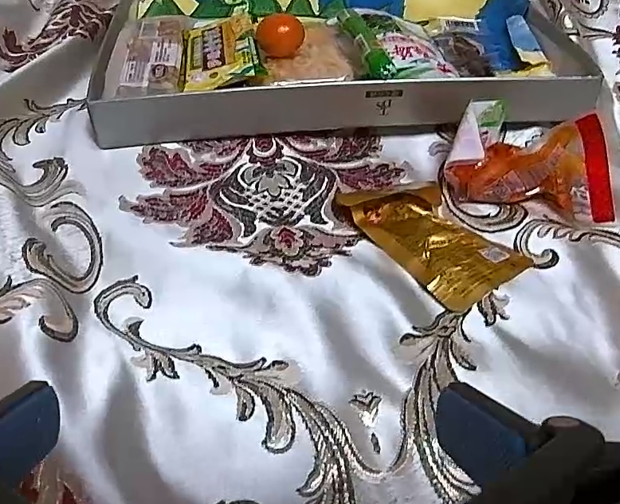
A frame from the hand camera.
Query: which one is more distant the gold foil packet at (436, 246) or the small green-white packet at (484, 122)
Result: the small green-white packet
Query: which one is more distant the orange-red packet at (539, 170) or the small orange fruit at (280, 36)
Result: the small orange fruit
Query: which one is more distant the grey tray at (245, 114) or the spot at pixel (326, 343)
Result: the grey tray at (245, 114)
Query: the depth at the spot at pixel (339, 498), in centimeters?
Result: approx. 21.3 centimeters
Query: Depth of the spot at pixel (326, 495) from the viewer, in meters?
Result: approx. 0.213 meters
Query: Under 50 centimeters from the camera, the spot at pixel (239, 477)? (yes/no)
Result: yes
